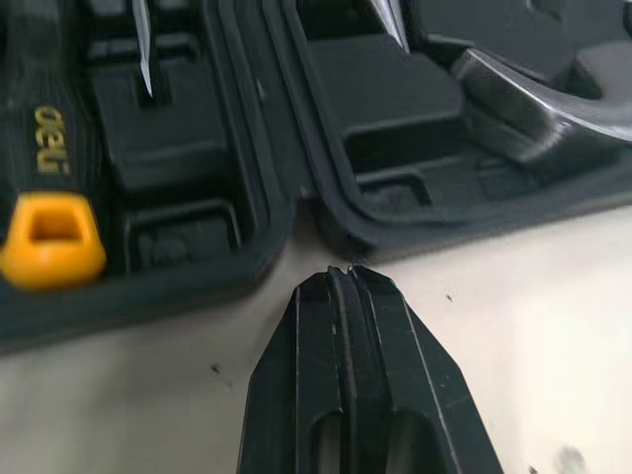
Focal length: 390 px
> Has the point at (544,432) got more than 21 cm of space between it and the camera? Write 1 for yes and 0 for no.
0
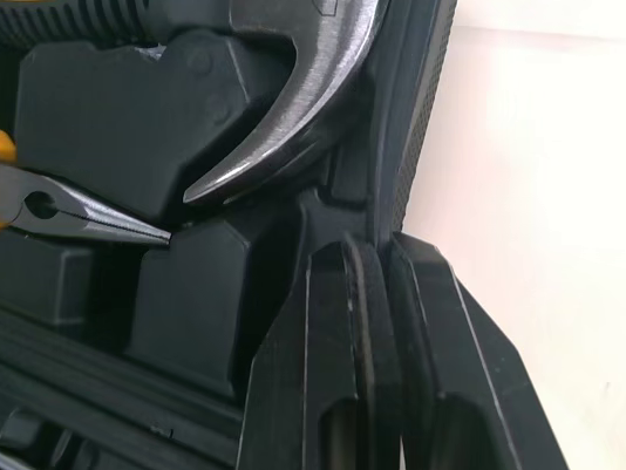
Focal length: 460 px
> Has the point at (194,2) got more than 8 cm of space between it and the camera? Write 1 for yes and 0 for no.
1
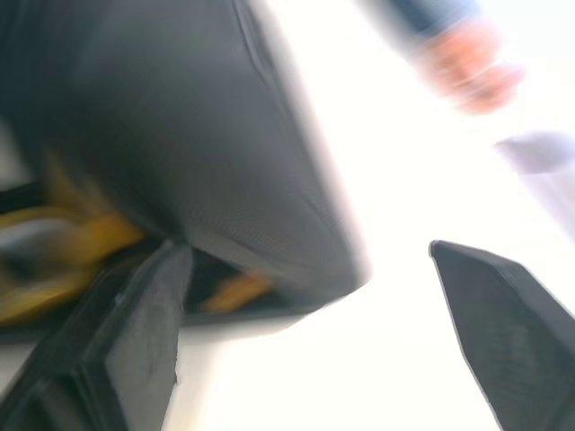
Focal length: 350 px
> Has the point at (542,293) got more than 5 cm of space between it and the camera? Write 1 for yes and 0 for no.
1
